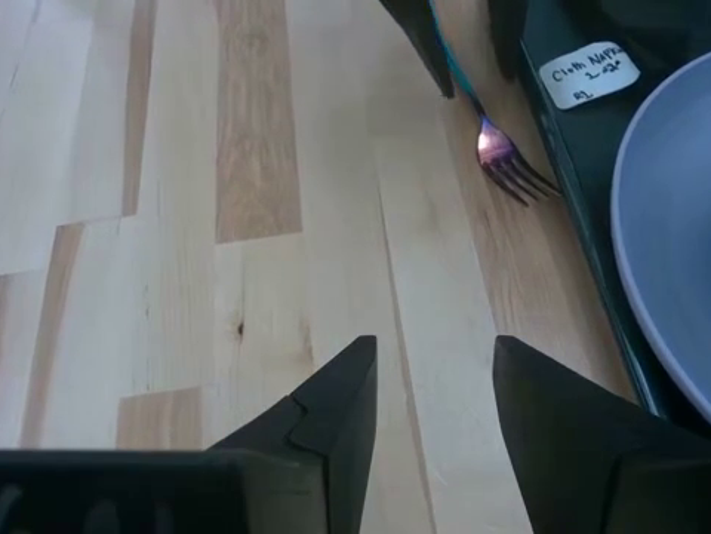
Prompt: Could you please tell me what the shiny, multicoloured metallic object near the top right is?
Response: A fork

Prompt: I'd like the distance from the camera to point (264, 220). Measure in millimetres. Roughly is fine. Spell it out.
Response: Two hundred sixty-five millimetres.

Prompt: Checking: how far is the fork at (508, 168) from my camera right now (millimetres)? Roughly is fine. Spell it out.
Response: Two hundred sixty-two millimetres.

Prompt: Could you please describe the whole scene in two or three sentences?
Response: A light wooden surface made of joined boards fills most of the view, with dark gripper fingers reaching in from the bottom edge. Near the top right, a shiny, multicoloured fork touches other dark finger-like parts. At the right edge, a pale blue-lavender round dish sits on something dark green that has a handwritten white label.

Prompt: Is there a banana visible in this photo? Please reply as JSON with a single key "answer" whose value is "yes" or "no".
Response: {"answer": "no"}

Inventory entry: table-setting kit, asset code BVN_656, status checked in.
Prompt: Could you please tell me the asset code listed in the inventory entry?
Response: The asset code is BVN_656.

